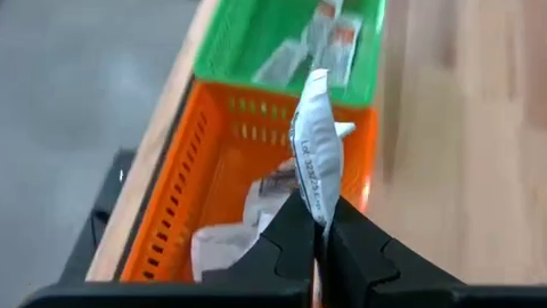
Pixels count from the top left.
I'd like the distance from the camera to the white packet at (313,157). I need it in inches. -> 3.3
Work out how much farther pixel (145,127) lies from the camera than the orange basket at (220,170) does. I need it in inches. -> 38.9
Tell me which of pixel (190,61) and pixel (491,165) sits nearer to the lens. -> pixel (491,165)
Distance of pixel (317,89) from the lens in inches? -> 3.5
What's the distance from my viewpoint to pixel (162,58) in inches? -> 53.8
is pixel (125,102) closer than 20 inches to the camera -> no
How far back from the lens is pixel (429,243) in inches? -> 9.4
